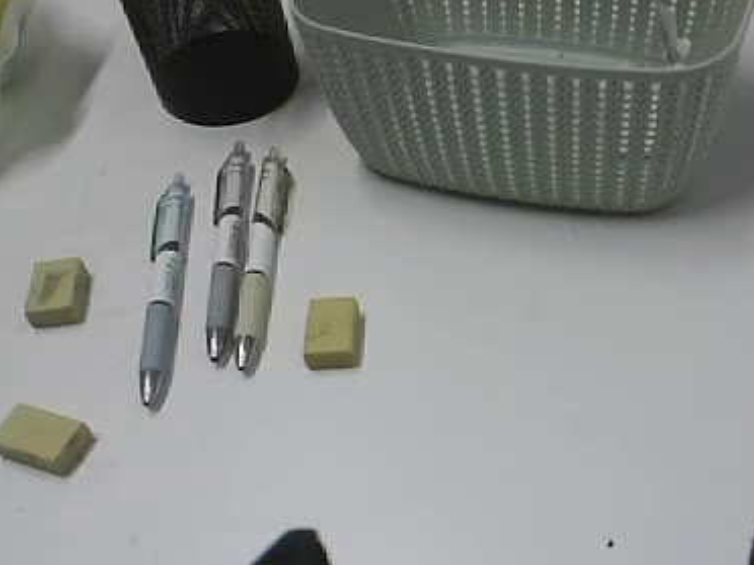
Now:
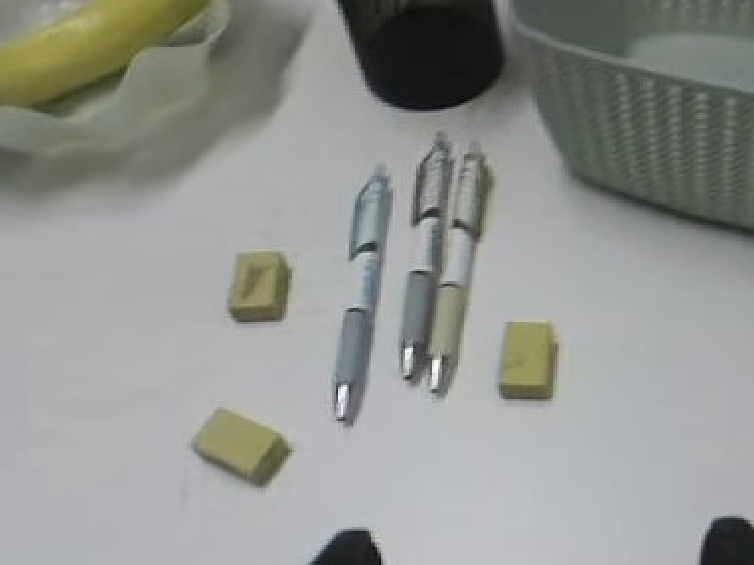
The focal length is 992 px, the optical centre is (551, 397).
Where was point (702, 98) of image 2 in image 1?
[474, 71]
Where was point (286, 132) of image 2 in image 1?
[83, 152]
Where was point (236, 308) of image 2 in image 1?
[33, 313]
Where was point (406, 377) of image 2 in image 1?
[213, 359]
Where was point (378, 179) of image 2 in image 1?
[177, 185]
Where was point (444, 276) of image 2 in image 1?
[248, 265]
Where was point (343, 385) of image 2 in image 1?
[148, 373]
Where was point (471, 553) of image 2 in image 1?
[285, 512]
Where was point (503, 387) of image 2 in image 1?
[310, 358]
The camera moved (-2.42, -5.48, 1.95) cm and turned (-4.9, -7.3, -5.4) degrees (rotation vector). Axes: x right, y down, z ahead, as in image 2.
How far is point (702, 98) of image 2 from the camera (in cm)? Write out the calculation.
Match in image 1: (474, 71)
Lens distortion: small
Corrected for the turn = (474, 71) rotated by (4.9, 7.3, 5.4) degrees = (636, -26)
Disparity in y = -26 - 98 = -124 px
Pixels from centre = -26 - 397 = -423 px
Depth = (focal length × move down - pixels from centre × move ahead) / disparity = (992 × (-5.48) - (-423) × 1.95) / (-124) = (-5436.16 - (-824.85)) / (-124) = -4611.31 / (-124) = 37.2 cm
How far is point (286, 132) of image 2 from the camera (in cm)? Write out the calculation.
Match in image 1: (83, 152)
Lens distortion: small
Corrected for the turn = (83, 152) rotated by (4.9, 7.3, 5.4) degrees = (247, 38)
Disparity in y = 38 - 132 = -94 px
Pixels from centre = 38 - 397 = -359 px
Depth = (focal length × move down - pixels from centre × move ahead) / disparity = (992 × (-5.48) - (-359) × 1.95) / (-94) = (-5436.16 - (-700.05)) / (-94) = -4736.11 / (-94) = 50.4 cm
